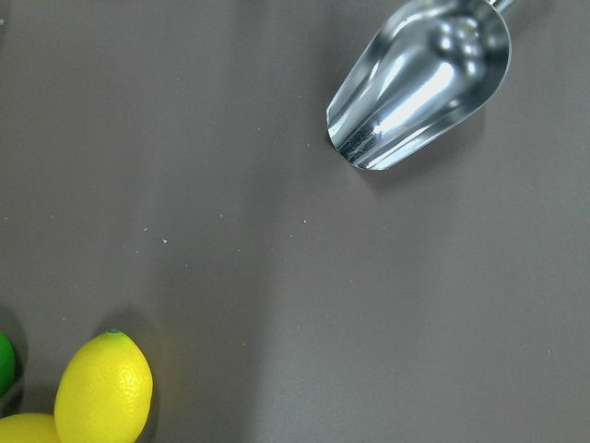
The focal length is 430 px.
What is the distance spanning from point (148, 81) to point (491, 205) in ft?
1.001

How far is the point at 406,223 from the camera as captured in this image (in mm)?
349

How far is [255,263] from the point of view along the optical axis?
1.159ft

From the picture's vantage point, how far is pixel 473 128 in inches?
13.75

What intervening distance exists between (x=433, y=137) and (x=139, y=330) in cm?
28.4

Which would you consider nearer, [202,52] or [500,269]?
[500,269]

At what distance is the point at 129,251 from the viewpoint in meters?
0.359

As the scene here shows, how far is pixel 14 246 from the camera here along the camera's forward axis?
1.197 feet

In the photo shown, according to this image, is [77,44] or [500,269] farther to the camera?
[77,44]

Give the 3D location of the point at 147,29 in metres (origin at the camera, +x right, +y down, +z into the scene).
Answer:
(-0.128, -0.165, 0.369)

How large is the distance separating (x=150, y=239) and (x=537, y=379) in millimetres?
334

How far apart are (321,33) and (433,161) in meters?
0.143

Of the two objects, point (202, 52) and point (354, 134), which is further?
point (202, 52)

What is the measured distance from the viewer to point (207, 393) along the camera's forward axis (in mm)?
351

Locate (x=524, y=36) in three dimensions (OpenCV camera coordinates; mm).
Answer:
(188, -152, 351)

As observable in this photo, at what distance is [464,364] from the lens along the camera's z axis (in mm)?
341

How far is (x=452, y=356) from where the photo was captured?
1.120 ft

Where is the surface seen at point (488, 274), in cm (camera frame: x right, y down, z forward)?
(15.4, 4.4, 34.3)

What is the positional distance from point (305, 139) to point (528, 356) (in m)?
0.250

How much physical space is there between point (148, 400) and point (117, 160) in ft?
0.643

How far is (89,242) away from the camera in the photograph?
1.186 feet
